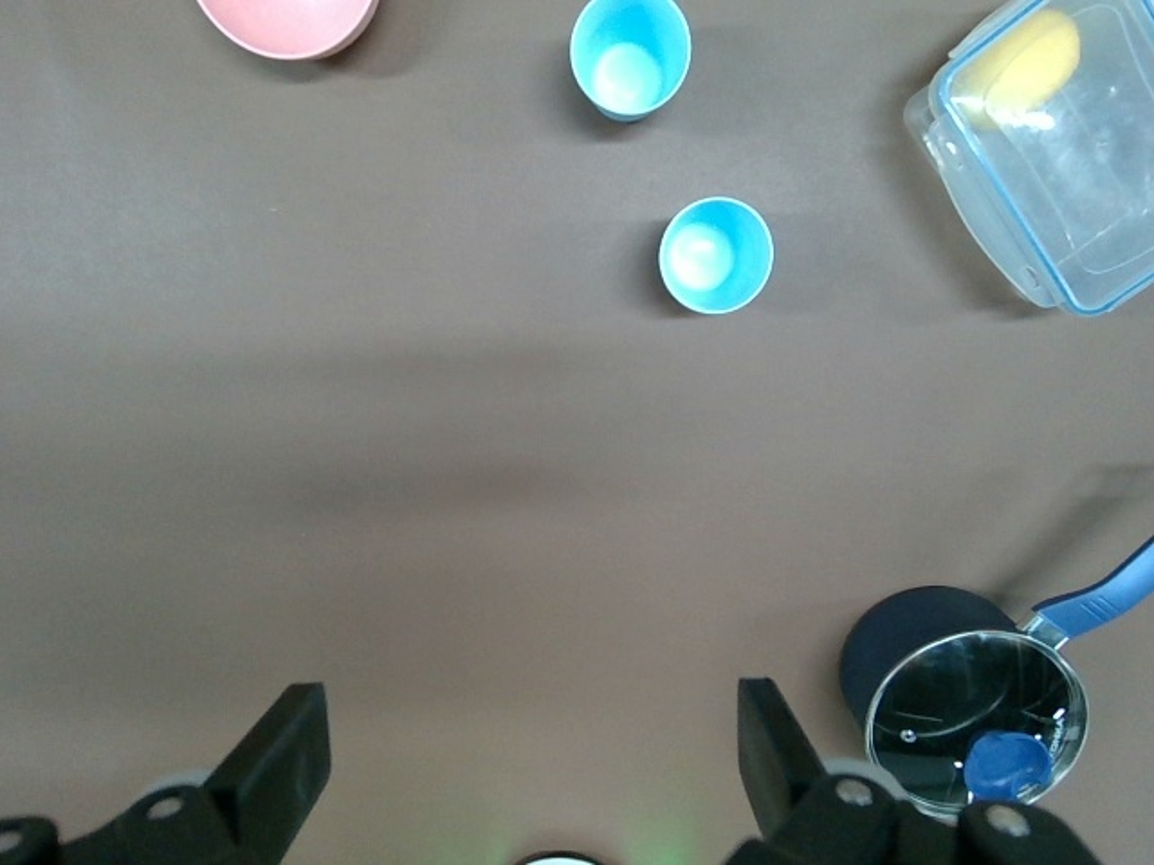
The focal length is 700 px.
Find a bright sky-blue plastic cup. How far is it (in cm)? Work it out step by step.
Position in the image: (714, 256)
Endpoints: (715, 199), (715, 312)
Span in pixels = 312 - 199 = 113 px
True span ≈ 8.1 cm
Distance = focal length · true span / span in pixels = 700 · 8.1 / 113 = 50.2 cm
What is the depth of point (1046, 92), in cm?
45.9
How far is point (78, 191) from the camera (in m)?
0.556
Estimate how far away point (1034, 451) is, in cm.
57.5
